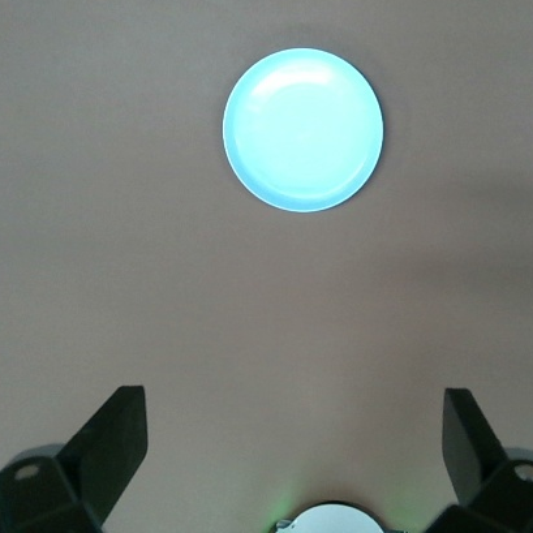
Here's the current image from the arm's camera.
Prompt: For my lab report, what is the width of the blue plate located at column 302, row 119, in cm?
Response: Approximately 18.4 cm.

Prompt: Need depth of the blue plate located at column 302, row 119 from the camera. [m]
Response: 0.585 m.

